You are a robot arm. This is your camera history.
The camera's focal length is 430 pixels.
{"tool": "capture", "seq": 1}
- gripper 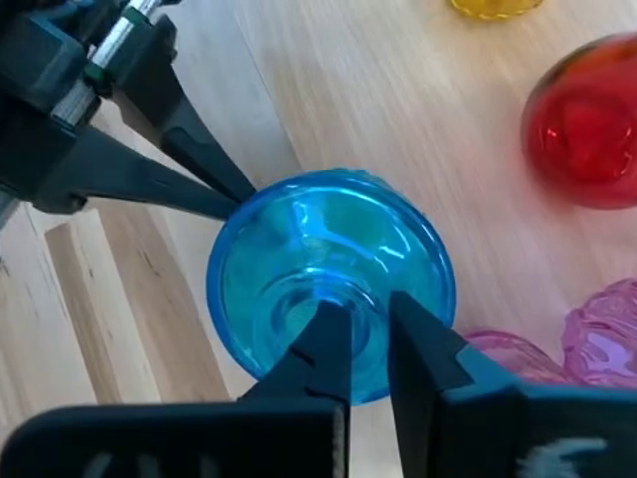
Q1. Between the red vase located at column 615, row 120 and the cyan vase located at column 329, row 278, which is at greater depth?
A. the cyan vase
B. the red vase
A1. B.

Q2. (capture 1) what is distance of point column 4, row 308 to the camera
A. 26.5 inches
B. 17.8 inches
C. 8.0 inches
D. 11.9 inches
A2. D.

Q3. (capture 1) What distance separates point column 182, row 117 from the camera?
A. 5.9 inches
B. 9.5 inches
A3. A.

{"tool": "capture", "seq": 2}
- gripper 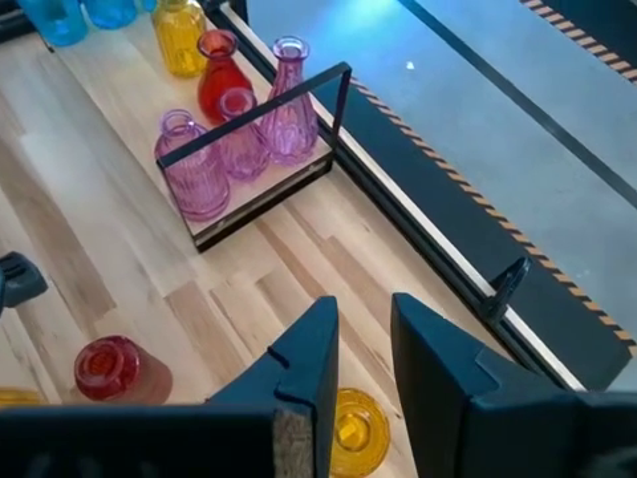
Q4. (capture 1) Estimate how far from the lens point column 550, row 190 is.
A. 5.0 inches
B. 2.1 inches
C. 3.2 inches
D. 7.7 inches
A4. D.

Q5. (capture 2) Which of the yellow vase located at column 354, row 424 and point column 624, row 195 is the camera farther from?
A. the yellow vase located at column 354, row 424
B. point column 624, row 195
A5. B.

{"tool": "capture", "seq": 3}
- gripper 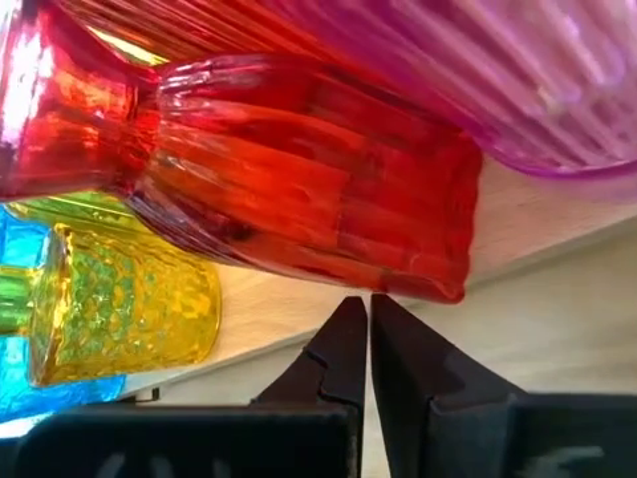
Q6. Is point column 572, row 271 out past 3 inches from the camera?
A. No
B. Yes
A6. B.

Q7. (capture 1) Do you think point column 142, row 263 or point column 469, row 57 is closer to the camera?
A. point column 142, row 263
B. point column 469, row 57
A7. B.

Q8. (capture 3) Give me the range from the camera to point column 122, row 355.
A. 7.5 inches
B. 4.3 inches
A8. A.

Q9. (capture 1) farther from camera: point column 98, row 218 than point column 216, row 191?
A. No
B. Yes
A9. B.

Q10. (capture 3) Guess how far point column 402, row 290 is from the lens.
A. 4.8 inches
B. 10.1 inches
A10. A.

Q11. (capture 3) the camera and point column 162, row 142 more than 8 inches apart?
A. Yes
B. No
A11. B.

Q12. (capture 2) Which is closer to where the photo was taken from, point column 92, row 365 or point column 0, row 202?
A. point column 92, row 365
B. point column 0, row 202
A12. A.

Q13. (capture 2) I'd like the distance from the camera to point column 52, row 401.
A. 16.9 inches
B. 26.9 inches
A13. A.

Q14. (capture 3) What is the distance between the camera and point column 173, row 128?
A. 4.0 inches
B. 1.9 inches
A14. A.

